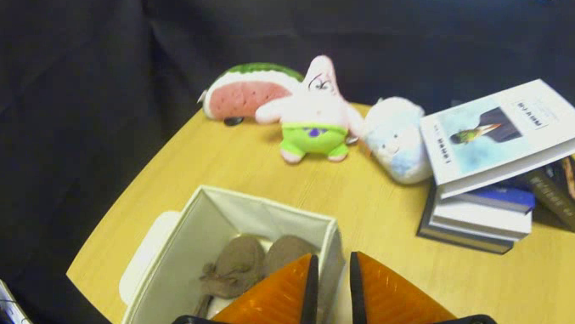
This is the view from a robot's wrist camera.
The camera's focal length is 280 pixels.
If I'm looking through this camera, how far away is the open white storage box located at (x=180, y=260) in inches? 12.5 in
Which is at less depth: the watermelon plush located at (x=249, y=91) or the pale blue plush located at (x=397, y=139)? the pale blue plush
Kindly provide the distance between the wooden table located at (x=544, y=290) and the pale blue plush located at (x=397, y=139). Answer in inches. 16.4 in
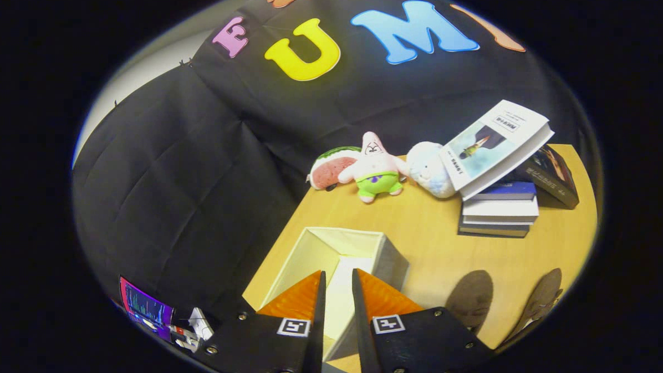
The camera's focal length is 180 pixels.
If I'm looking through this camera, how far away is point (x=244, y=165) in inches? 40.2 in
Which is at less depth: the watermelon plush located at (x=330, y=168) or the pale fabric storage box located at (x=388, y=258)? the pale fabric storage box
Kindly provide the distance between the pink star plush located at (x=375, y=168) and the watermelon plush located at (x=330, y=168). Answer in inches. 8.5 in
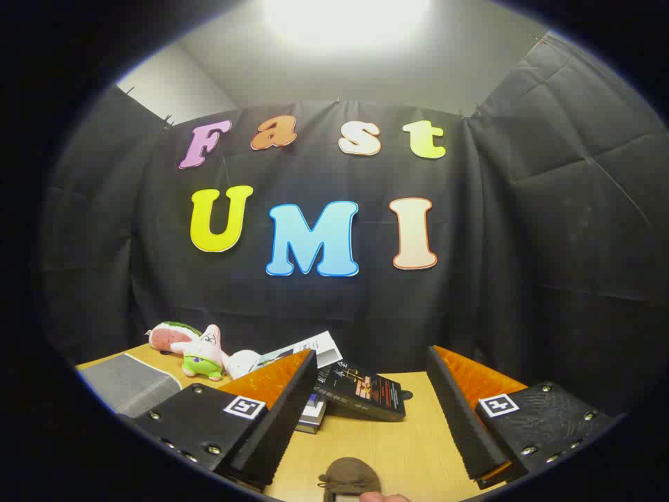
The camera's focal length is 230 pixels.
If I'm looking through this camera, how far away is point (x=359, y=200) in inches? 34.4 in
Which is at less depth: point (x=471, y=341) or point (x=555, y=182)? point (x=555, y=182)
Kindly provide the distance between point (x=198, y=344) and the flat black printed pack located at (x=365, y=393). Answer in inches. 21.0 in
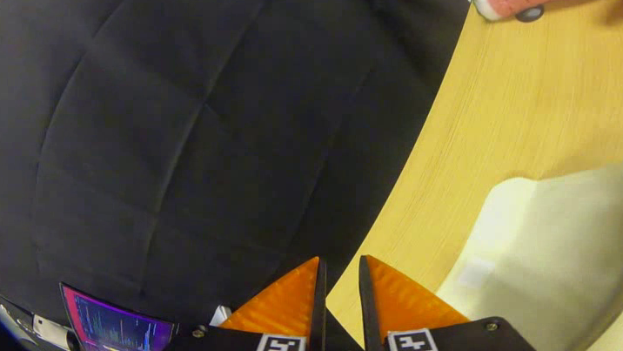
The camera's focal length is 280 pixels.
If I'm looking through this camera, how far away is point (x=353, y=157) in inches? 32.3 in
Which is at less depth: point (x=185, y=144) or point (x=464, y=185)? point (x=464, y=185)
Kindly provide the distance between point (x=264, y=279) and point (x=353, y=157). Answer in inches. 19.6 in
